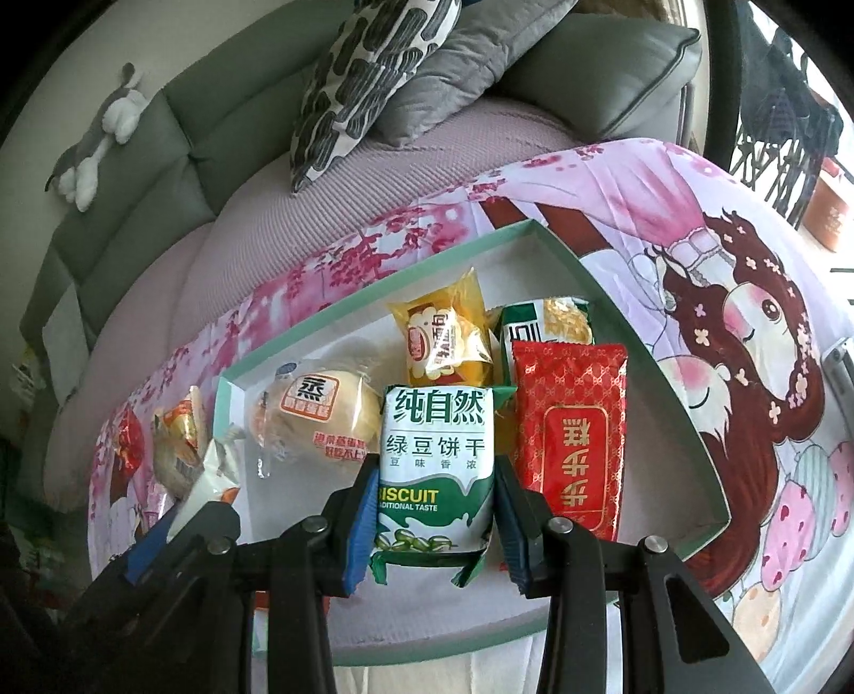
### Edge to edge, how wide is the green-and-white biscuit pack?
39 mm

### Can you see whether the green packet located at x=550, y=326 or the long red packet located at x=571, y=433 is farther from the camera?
the green packet

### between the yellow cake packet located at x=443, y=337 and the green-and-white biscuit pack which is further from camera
the yellow cake packet

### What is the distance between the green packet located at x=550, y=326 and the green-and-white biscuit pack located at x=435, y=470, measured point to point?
108 mm

